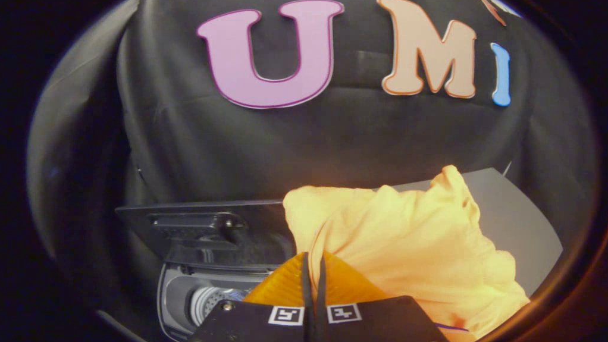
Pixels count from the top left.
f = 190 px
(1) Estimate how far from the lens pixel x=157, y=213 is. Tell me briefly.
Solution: Maybe 25.0 centimetres.
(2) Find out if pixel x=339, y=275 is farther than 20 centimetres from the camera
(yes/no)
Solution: No
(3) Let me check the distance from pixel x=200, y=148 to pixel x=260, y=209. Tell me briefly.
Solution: Straight line: 31.1 centimetres.
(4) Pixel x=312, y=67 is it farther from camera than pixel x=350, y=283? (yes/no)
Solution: Yes
